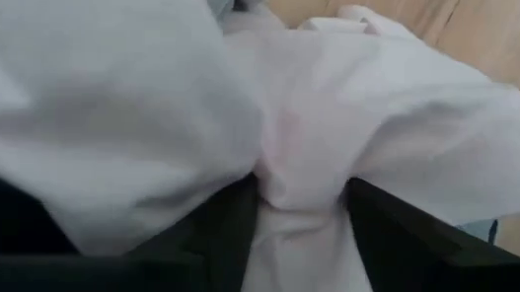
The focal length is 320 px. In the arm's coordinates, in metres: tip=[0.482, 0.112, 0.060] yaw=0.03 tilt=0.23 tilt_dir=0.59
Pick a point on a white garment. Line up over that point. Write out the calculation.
White garment: at (137, 106)
Going straight down, the gripper lands at: (299, 199)
Gap right in the picture ~ -0.047 m
Gap up in the picture ~ 0.033 m
Picture right, in the arm's axes = (cos(yaw), sin(yaw)) = (cos(0.03), sin(0.03)) = (1.000, 0.030)
Picture up, in the arm's axes = (-sin(yaw), cos(yaw)) = (-0.030, 1.000)
Move = gap right * picture right + gap up * picture up = -0.047 * (1.000, 0.030) + 0.033 * (-0.030, 1.000) = (-0.048, 0.032) m
Target = tip + move = (0.482, 0.112) + (-0.048, 0.032) = (0.434, 0.144) m
Distance to move = sqrt((-0.048)**2 + 0.032**2) = 0.058 m
Lined up before moving (within 0.02 m)? 0.058 >= 0.02, so no
